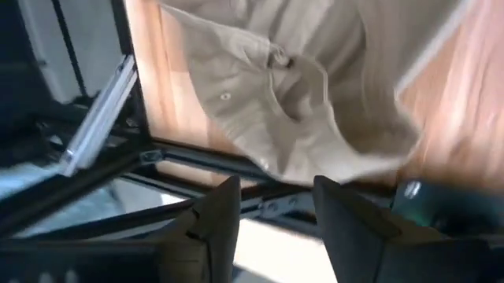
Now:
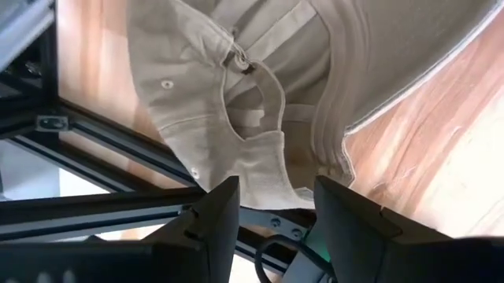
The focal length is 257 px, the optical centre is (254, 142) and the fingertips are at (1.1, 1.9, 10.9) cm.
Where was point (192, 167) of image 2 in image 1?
[261, 158]
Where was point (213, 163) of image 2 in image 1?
[277, 150]
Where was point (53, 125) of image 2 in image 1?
[151, 158]
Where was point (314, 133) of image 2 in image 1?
[366, 101]
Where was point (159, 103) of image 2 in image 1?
[222, 112]
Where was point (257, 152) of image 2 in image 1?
[312, 129]
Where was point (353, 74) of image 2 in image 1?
[389, 32]
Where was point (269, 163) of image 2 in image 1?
[325, 135]
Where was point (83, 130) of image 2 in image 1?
[173, 157]
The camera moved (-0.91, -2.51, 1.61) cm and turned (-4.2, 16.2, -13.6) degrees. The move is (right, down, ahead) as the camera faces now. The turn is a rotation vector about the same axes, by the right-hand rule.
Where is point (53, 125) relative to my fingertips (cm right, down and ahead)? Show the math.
Same point in image 1: (151, 158)
Lens distortion: small
Corrected for the turn = (151, 158) rotated by (4.2, -16.2, 13.6) degrees = (55, 102)
Parallax in y = 102 − 125 = -23 px
Pixels from centre = 102 − 142 = -40 px
Depth = (focal length × move down − pixels from centre × move ahead) / parallax = (257 × (-2.51) − (-40) × 1.61) / (-23) = (-645.07 − (-64.4)) / (-23) = -580.67 / (-23) = 25.2 cm
Right of the camera ≈ -20.0 cm
Down from the camera ≈ -1.7 cm
From the fingertips = (right, down, depth) − fingertips = (-20.0, -1.7, 25.2) − (1.1, 1.9, 10.9) = (-21.1, -3.6, 14.3) cm
Is that point where the fingertips would close? no
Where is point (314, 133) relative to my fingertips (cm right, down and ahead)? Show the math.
Same point in image 1: (366, 101)
Lens distortion: small
Corrected for the turn = (366, 101) rotated by (4.2, -16.2, 13.6) degrees = (296, 103)
Parallax in y = 103 − 133 = -30 px
Pixels from centre = 103 − 142 = -39 px
Depth = (focal length × move down − pixels from centre × move ahead) / parallax = (257 × (-2.51) − (-39) × 1.61) / (-30) = (-645.07 − (-62.79)) / (-30) = -582.28 / (-30) = 19.4 cm
Right of the camera = (x − centre x) × depth / focal length = (314 − 254) × 19.4 / 257 = 4.5 cm
Down from the camera = (y − centre y) × depth / focal length = (133 − 142) × 19.4 / 257 = -0.7 cm
From the fingertips = (right, down, depth) − fingertips = (4.5, -0.7, 19.4) − (1.1, 1.9, 10.9) = (3.4, -2.6, 8.5) cm
Is that point where the fingertips would close? no
